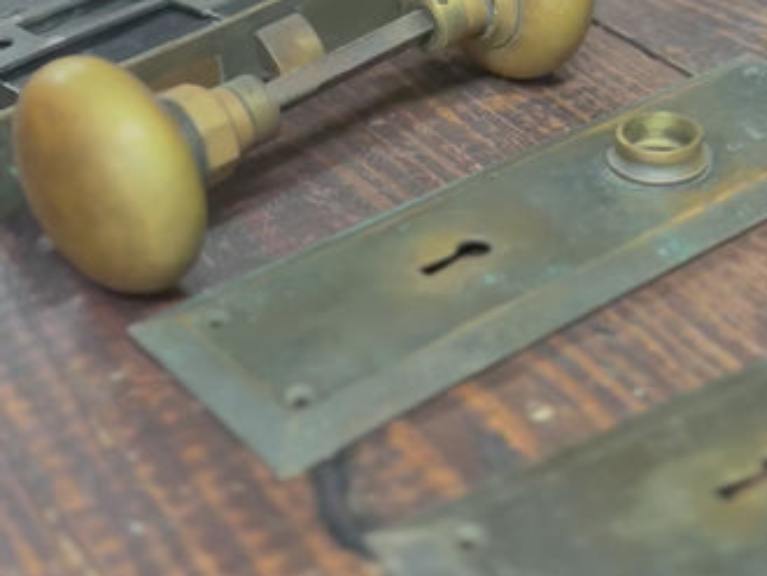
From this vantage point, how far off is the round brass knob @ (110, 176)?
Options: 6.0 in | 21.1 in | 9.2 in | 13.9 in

21.1 in

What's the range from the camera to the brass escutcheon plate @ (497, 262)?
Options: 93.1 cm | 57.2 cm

57.2 cm

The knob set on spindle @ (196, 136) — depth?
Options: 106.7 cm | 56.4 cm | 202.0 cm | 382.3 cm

56.4 cm

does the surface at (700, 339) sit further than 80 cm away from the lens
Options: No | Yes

No

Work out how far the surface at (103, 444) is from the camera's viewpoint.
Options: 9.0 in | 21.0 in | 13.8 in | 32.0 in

21.0 in

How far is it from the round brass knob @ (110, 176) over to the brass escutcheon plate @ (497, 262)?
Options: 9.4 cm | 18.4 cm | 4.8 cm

9.4 cm

